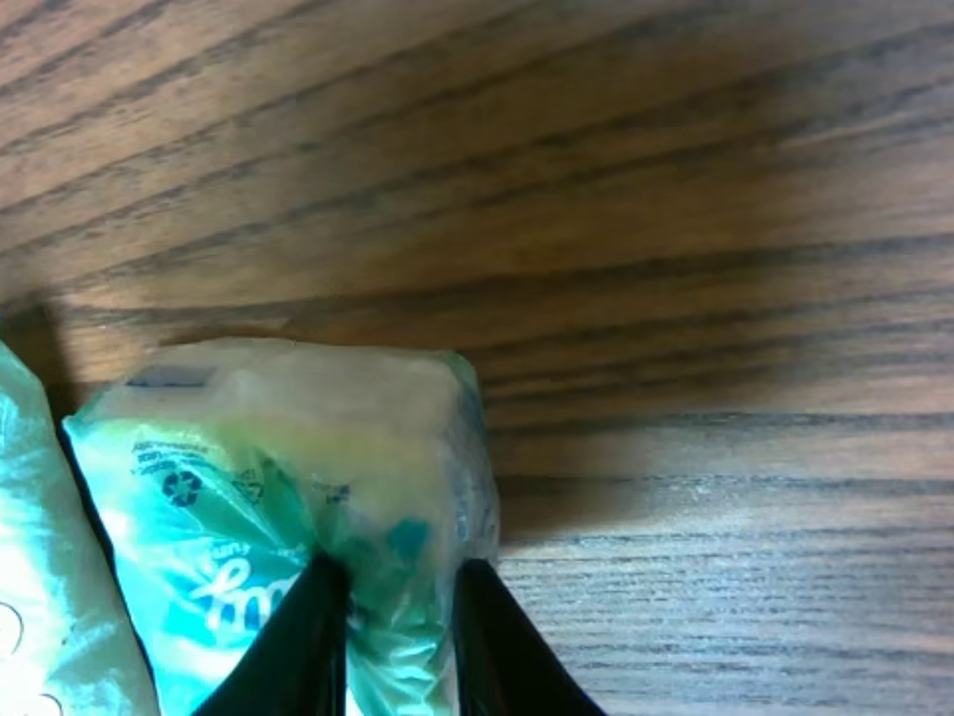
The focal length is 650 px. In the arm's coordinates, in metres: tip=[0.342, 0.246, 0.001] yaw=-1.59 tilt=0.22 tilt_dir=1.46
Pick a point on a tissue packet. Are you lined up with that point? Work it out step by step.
Tissue packet: at (271, 450)
Spot straight below the gripper: (416, 592)
Offset right in the image: about -0.017 m
Offset up in the image: about 0.026 m
Image right, in the arm's axes = (cos(yaw), sin(yaw)) = (cos(-1.59), sin(-1.59)) = (-0.019, -1.000)
Image up, in the arm's axes = (-sin(yaw), cos(yaw)) = (1.000, -0.019)
Move = offset right * image right + offset up * image up = -0.017 * (-0.019, -1.000) + 0.026 * (1.000, -0.019) = (0.026, 0.017) m
New position = tip + move = (0.342, 0.246) + (0.026, 0.017) = (0.368, 0.263) m
Length of the move = sqrt(0.026^2 + 0.017^2) = 0.031 m
Lined up (within 0.02 m)? 0.031 >= 0.02, so no
